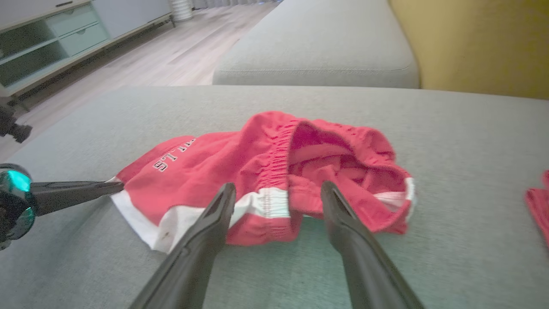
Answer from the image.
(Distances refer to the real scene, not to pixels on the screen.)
Distance (the point at (x=297, y=298), the point at (x=185, y=122)) ... 29.1 centimeters
Distance (the point at (x=480, y=290), the point at (x=480, y=277)) ... 1.0 centimeters
Distance (the point at (x=41, y=101), the point at (x=294, y=31)) ... 210.1 centimeters
the point at (x=297, y=298)/the point at (x=294, y=31) closer to camera ... The point at (x=297, y=298)
